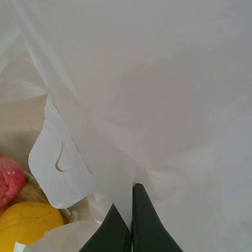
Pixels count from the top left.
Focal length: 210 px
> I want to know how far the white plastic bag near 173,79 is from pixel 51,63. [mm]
Around 165 millimeters.
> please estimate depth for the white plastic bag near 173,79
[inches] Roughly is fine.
Around 11 inches.
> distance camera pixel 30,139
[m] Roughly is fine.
Around 0.30 meters.
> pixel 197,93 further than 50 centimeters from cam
Nope.
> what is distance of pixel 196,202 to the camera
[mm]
Around 257 millimeters.
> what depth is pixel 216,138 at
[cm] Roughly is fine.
Around 26 centimeters.
